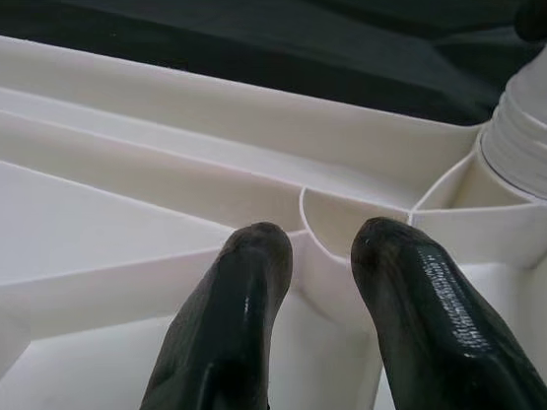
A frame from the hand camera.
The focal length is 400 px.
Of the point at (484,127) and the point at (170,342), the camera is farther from the point at (484,127).
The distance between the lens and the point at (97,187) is 8 inches.
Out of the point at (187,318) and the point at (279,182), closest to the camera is the point at (187,318).
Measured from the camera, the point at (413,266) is 3 inches away.
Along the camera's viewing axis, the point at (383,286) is 3 inches out.
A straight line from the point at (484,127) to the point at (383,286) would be 6 inches long.
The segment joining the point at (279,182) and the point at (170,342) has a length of 4 inches.
